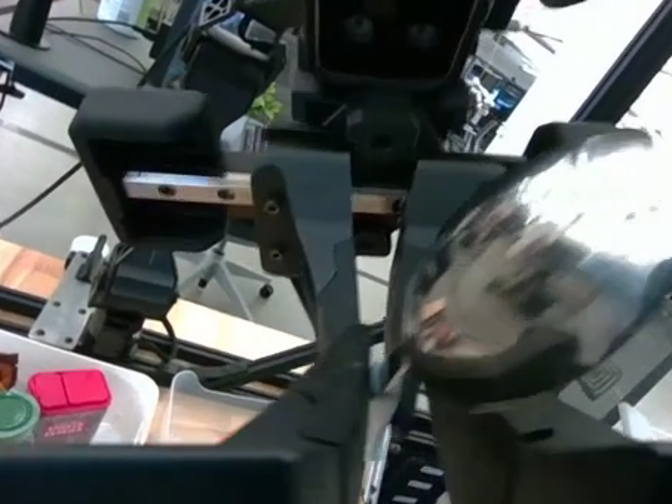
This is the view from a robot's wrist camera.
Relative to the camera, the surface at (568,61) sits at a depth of 3496 millimetres.
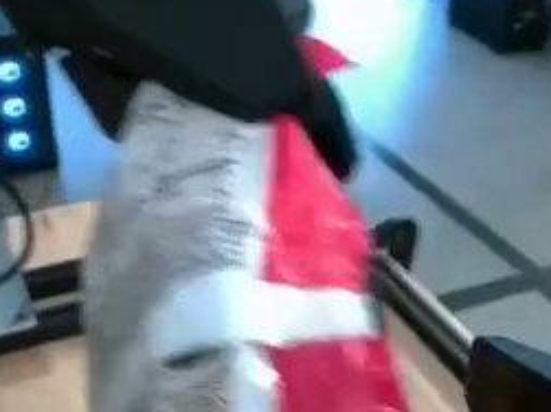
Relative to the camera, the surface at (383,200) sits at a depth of 2436 millimetres.
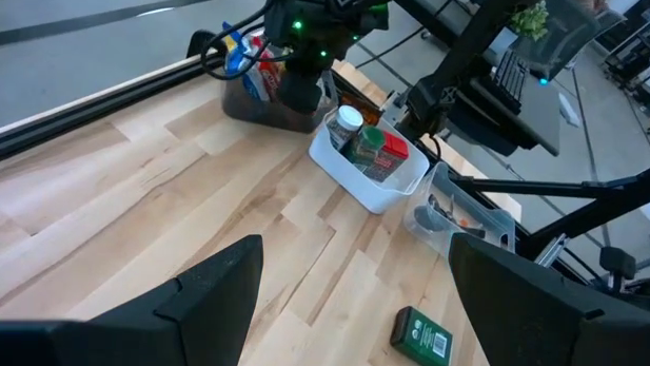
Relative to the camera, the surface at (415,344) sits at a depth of 461 millimetres.
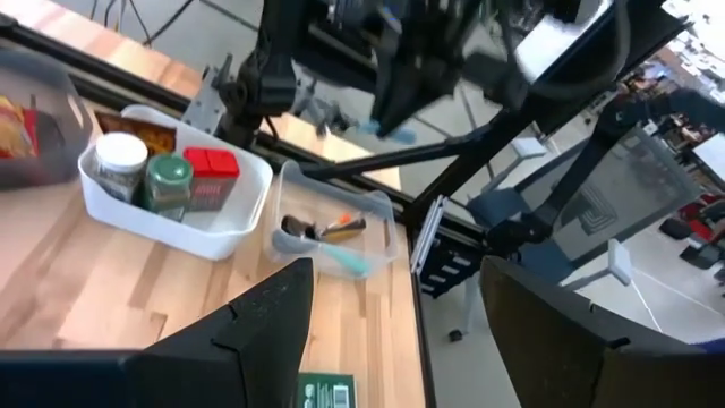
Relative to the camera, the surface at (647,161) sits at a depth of 1575 millimetres.
